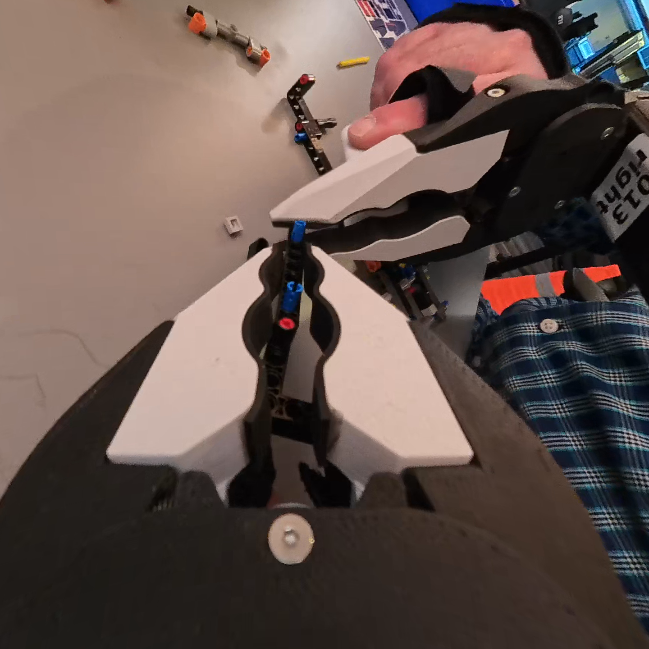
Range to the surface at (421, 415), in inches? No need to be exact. About 3 in.
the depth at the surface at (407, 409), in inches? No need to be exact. The depth is 3 in.
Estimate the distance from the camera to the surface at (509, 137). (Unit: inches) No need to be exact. The surface at (509, 137) sits about 6 in away.
